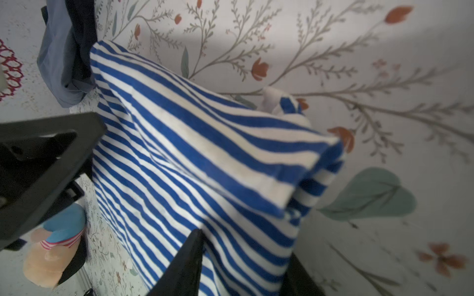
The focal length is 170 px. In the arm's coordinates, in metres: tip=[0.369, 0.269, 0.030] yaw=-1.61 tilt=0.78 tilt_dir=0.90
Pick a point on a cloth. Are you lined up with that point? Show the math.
Cloth: at (66, 76)
Going straight down, the gripper lands at: (236, 239)
Error right in the picture ≈ -0.317 m
Error up in the picture ≈ 0.145 m
Picture right, in the arm's axes = (cos(yaw), sin(yaw)) = (cos(-1.61), sin(-1.61)) = (-0.039, -0.999)
Picture up, in the arm's axes = (-sin(yaw), cos(yaw)) = (0.999, -0.039)
Move = error right × picture right + error up × picture up = -0.317 × (-0.039, -0.999) + 0.145 × (0.999, -0.039) = (0.157, 0.311) m
Target = tip + move = (0.369, 0.269) + (0.157, 0.311) = (0.526, 0.580) m
Length of the move = √(0.157² + 0.311²) = 0.348 m
Lined up (within 0.02 m)? 0.348 ≥ 0.02, so no
